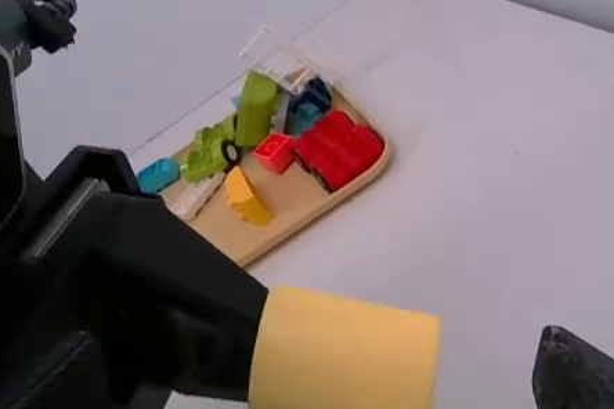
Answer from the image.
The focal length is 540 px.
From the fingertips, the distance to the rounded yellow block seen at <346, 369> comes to 0.2 in.
